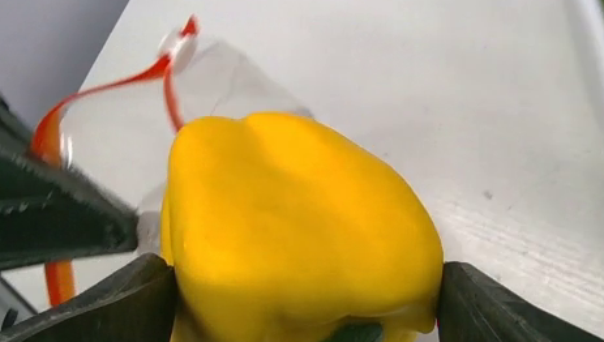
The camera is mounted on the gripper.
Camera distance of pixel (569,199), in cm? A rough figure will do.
About 38 centimetres.
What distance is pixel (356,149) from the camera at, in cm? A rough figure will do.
It's roughly 15 centimetres from the lens.
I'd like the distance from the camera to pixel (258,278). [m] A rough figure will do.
It's about 0.12 metres away.
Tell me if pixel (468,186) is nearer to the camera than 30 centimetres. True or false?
False
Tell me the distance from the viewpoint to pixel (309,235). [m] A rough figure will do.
Estimated at 0.13 metres.
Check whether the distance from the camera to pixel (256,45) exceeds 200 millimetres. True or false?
True
